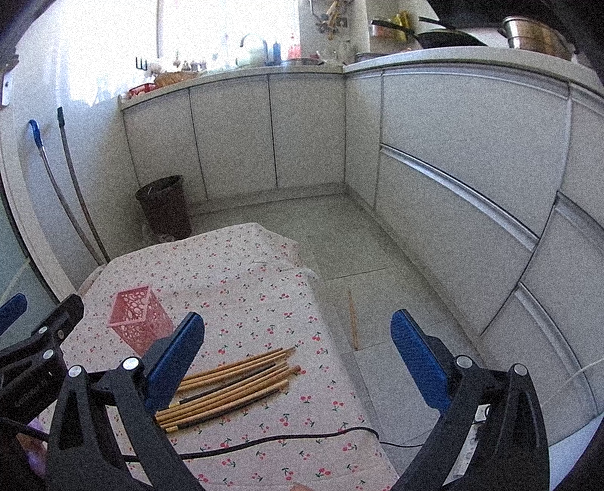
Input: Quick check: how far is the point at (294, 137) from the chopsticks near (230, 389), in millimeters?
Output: 1162
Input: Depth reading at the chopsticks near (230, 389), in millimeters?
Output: 273
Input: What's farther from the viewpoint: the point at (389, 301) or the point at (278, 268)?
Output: point at (389, 301)
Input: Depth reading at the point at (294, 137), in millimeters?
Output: 1125
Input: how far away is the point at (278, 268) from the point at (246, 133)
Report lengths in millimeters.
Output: 886
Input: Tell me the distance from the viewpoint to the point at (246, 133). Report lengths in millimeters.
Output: 1065
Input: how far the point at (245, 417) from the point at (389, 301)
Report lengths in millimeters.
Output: 607
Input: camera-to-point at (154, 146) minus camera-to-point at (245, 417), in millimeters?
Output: 735
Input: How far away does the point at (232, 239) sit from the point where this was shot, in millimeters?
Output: 571
